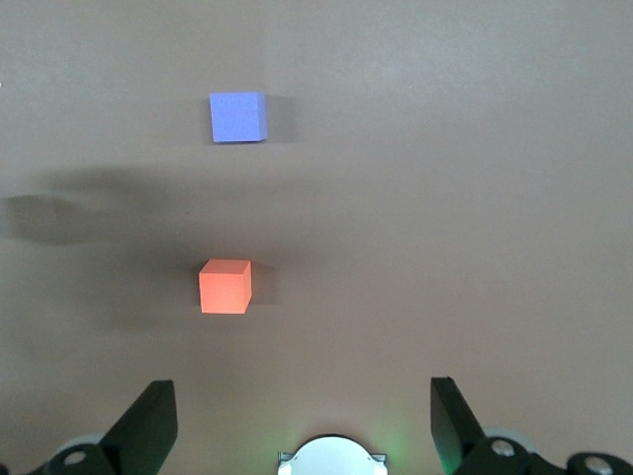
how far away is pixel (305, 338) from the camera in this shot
69.2 centimetres

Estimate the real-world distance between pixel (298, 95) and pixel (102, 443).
53.7 centimetres

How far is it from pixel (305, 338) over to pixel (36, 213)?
44.9 centimetres

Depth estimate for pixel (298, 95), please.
58.9 centimetres

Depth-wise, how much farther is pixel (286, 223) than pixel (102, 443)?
52.7 centimetres

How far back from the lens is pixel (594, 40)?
54.5 centimetres

